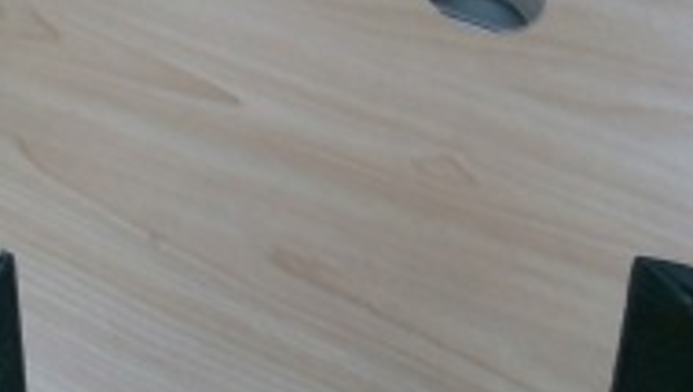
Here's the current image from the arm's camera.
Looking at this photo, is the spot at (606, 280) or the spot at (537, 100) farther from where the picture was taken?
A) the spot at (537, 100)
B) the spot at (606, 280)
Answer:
A
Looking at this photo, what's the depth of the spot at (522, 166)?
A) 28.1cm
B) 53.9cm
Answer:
A
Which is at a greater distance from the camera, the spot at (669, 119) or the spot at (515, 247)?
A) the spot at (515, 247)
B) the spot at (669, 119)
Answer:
B
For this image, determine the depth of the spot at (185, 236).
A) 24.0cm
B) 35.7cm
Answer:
A
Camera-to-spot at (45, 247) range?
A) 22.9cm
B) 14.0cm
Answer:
A
